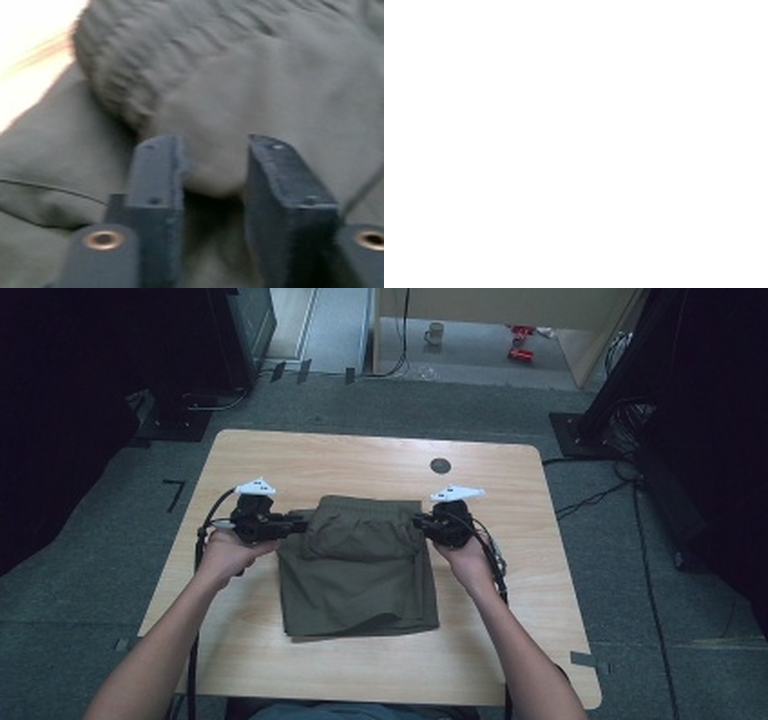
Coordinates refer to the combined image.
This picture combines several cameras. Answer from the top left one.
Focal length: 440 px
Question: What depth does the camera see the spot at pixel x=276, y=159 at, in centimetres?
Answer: Roughly 9.3 cm from the viewpoint.

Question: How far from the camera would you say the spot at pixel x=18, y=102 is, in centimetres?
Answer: The depth is 18.9 cm.

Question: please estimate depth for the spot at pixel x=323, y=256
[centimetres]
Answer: Somewhere near 7.5 cm.

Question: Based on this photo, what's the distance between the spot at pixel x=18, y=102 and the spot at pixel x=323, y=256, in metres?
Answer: Somewhere around 0.156 m.

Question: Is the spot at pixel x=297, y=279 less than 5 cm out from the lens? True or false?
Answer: false

